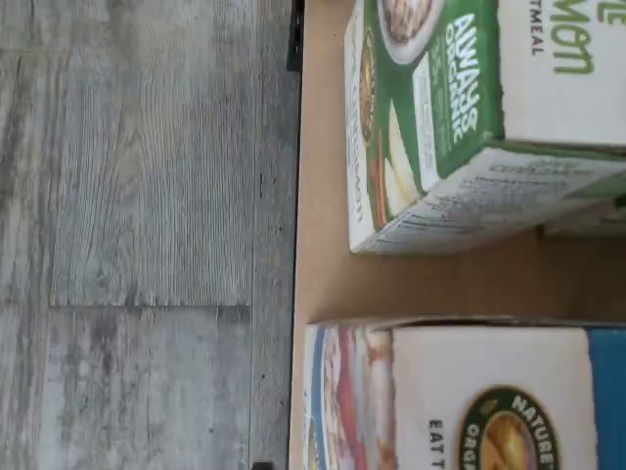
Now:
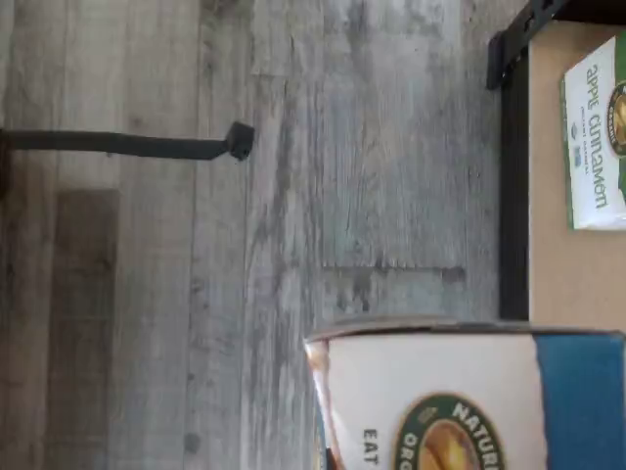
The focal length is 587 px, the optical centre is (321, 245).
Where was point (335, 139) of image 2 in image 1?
[81, 132]
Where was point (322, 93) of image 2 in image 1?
[66, 71]
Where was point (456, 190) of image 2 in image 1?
[243, 201]
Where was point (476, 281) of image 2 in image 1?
[265, 323]
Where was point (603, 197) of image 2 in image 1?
[360, 206]
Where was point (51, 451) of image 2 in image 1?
out of view
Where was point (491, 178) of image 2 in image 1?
[291, 186]
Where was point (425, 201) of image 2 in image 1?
[201, 215]
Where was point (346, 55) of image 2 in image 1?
[103, 23]
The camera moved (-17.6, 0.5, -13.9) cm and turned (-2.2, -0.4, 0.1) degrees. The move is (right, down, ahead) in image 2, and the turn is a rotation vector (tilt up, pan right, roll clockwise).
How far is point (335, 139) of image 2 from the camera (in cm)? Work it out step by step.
In image 1: (81, 132)
Lens distortion: small
Without the rotation = (81, 132) rotated by (2.2, 0.4, -0.1) degrees = (84, 109)
Parallax in x = 84 − 335 = -251 px
Pixels from centre = 84 − 321 = -237 px
Depth = (focal length × move right − pixels from centre × move ahead) ÷ parallax = (587 × (-17.6) − (-237) × (-13.9)) ÷ (-251) = (-10331.2 − 3294.3) ÷ (-251) = -13625.5 ÷ (-251) = 54.3 cm
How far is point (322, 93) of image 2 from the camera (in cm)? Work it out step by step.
In image 1: (66, 71)
Lens distortion: small
Without the rotation = (66, 71) rotated by (2.2, 0.4, -0.1) degrees = (67, 47)
Parallax in x = 67 − 322 = -255 px
Pixels from centre = 67 − 321 = -254 px
Depth = (focal length × move right − pixels from centre × move ahead) ÷ parallax = (587 × (-17.6) − (-254) × (-13.9)) ÷ (-255) = (-10331.2 − 3530.6) ÷ (-255) = -13861.8 ÷ (-255) = 54.4 cm
